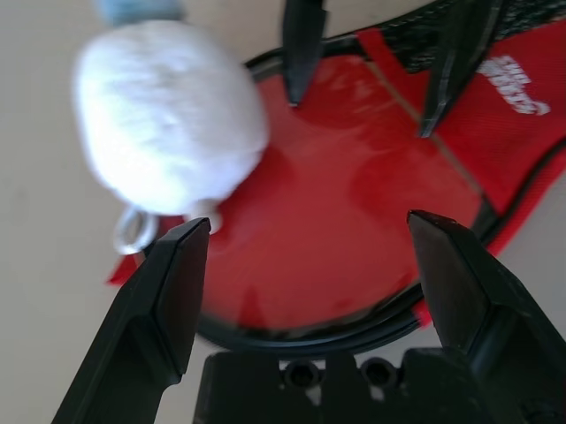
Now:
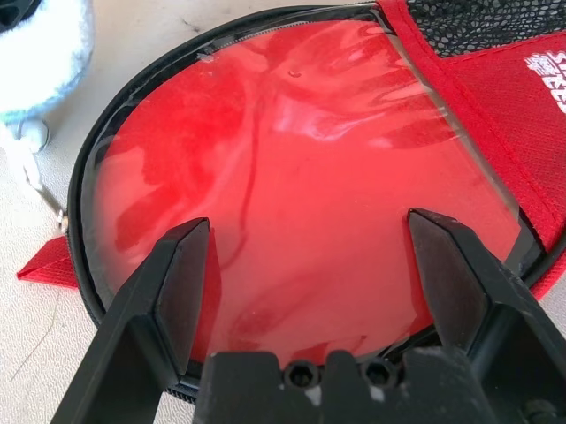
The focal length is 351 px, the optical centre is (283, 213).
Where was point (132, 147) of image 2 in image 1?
hidden
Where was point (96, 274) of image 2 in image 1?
hidden
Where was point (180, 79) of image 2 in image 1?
hidden
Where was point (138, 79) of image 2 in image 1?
hidden
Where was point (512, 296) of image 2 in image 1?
on the gripper
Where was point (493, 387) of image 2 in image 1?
on the gripper
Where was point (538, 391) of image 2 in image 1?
on the gripper
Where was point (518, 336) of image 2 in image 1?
on the gripper
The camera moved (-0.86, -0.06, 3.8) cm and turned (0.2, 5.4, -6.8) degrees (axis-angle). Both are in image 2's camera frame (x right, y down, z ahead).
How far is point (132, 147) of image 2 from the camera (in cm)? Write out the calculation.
Same point in image 1: hidden, so can't triangulate
Depth by eye ≈ 15.2 cm
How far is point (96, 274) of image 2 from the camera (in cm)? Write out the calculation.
Same point in image 1: hidden, so can't triangulate
Depth by eye ≈ 12.8 cm
